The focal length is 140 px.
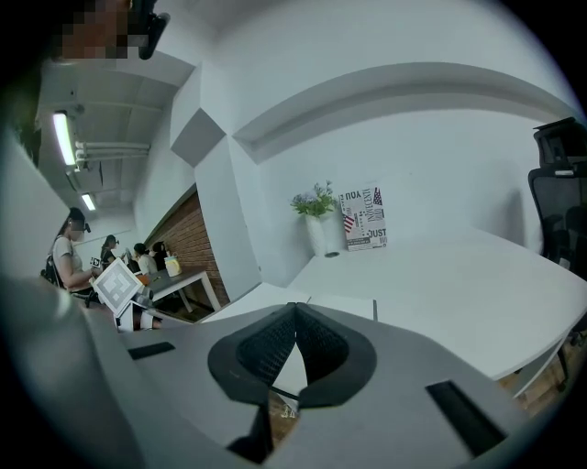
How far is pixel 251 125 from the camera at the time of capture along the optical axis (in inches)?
23.13

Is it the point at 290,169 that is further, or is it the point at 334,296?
the point at 290,169

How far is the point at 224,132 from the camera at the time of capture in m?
0.585

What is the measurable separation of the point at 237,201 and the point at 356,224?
569mm

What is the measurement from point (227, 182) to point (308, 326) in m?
0.755

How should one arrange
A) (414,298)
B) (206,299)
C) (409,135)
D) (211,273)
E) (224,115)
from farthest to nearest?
(206,299) > (211,273) > (224,115) > (409,135) > (414,298)

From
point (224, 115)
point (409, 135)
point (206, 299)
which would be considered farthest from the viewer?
point (206, 299)

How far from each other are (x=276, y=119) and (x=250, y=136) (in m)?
0.187

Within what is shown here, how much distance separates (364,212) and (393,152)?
303 mm

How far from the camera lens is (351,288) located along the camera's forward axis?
0.327m

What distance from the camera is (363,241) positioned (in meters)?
0.559

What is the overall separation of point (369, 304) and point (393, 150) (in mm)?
619

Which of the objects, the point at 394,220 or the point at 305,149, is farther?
the point at 305,149

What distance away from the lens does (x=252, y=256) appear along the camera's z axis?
682 mm

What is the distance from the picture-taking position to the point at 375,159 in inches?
20.23

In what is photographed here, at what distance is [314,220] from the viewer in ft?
1.940

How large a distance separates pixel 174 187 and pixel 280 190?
1188mm

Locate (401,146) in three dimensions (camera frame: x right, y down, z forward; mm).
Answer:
(458, -383, 450)

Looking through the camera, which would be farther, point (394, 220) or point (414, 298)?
point (394, 220)

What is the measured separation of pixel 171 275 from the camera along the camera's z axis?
0.916m

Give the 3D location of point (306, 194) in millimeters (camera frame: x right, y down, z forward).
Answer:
(47, -162, 545)

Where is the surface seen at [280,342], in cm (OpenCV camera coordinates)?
(-1.0, 7.5, 8.2)

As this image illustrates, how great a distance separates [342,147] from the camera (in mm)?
561
